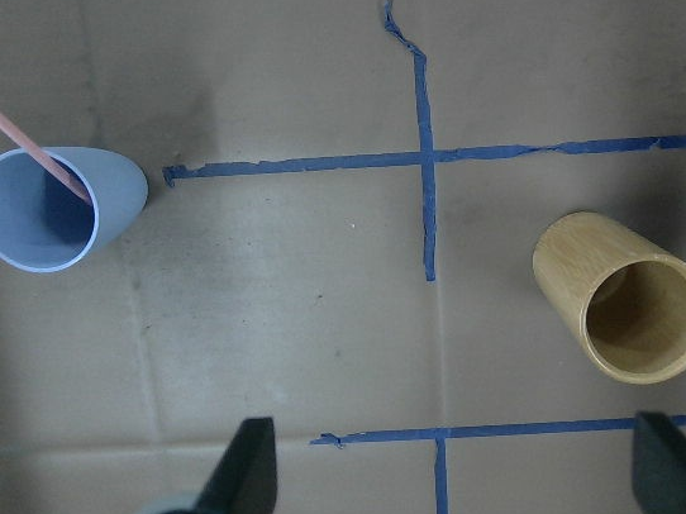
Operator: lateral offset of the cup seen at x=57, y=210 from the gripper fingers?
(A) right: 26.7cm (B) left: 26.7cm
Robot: (B) left: 26.7cm
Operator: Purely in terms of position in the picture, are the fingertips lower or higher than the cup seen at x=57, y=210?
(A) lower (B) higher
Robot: (A) lower
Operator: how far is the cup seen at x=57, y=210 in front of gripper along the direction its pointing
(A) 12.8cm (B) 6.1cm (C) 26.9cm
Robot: (C) 26.9cm
